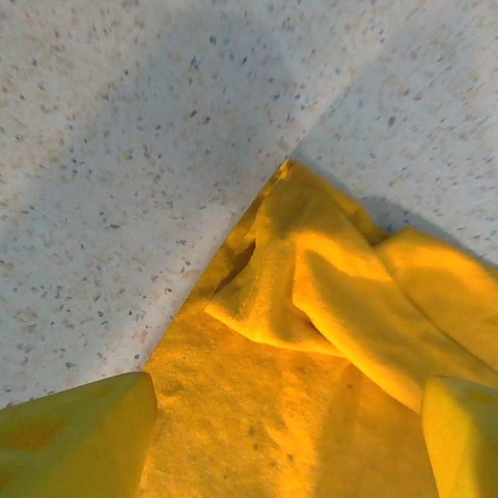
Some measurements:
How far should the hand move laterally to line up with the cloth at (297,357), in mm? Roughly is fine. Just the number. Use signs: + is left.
-4
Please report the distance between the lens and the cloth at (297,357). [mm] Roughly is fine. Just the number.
184
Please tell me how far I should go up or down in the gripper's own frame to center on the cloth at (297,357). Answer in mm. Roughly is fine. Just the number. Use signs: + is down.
55
